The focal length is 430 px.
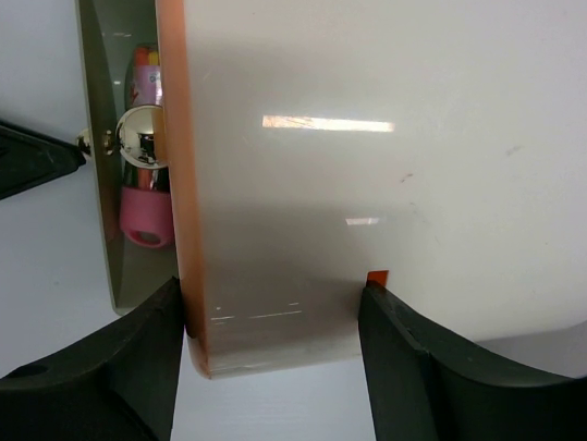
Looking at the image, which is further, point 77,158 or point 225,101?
point 77,158

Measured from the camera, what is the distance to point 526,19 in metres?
0.115

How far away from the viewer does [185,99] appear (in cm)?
10.3

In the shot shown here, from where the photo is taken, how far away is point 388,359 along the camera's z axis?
0.110 meters

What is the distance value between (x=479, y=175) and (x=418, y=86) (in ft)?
0.107

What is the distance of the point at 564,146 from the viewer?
0.127m

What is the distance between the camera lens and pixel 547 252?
0.141 meters

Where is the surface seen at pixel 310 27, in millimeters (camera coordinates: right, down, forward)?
(4, -47, 105)

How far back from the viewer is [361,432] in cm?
42.8

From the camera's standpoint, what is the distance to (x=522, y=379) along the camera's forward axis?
0.066 m

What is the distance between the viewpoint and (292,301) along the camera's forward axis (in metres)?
0.129

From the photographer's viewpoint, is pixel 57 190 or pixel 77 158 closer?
pixel 77 158

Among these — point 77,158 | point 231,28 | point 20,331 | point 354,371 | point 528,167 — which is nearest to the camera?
point 231,28

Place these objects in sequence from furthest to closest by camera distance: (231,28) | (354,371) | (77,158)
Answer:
(354,371)
(77,158)
(231,28)

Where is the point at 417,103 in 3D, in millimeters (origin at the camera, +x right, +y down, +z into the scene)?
(33, -31, 115)

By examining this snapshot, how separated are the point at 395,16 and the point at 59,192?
1.003ft

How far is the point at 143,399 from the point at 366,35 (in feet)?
0.336

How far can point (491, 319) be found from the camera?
0.153 m

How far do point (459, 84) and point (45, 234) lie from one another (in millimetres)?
329

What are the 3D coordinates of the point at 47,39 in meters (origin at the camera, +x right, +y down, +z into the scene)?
(-0.180, -0.133, 0.308)

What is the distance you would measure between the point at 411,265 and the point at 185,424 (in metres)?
0.339

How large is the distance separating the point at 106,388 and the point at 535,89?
0.423 feet

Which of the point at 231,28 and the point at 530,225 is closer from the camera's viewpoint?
the point at 231,28
